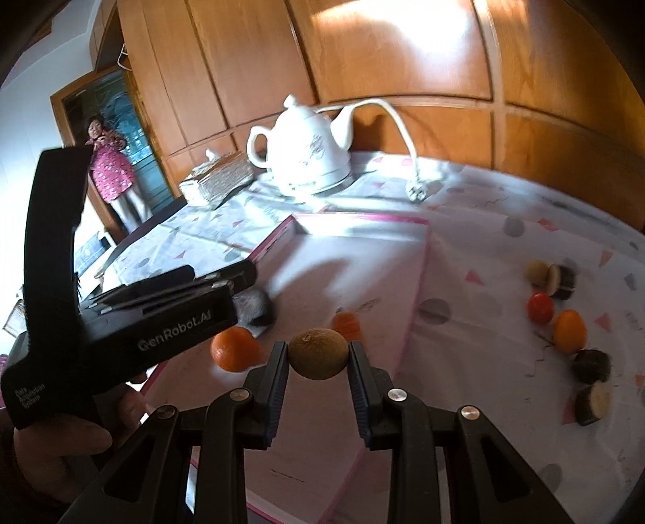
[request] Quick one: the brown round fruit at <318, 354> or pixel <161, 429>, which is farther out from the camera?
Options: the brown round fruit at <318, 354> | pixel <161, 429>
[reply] the brown round fruit at <318, 354>
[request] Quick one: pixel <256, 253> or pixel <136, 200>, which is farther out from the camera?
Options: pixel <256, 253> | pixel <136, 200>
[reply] pixel <136, 200>
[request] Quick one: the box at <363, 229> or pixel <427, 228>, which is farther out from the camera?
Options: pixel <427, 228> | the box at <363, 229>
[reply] the box at <363, 229>
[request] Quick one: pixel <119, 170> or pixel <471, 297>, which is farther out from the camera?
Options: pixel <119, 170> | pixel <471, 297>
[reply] pixel <119, 170>
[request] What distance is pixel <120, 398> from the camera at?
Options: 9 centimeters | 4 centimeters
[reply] 9 centimeters
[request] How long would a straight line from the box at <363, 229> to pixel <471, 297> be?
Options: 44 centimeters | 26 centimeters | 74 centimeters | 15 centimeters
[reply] 15 centimeters
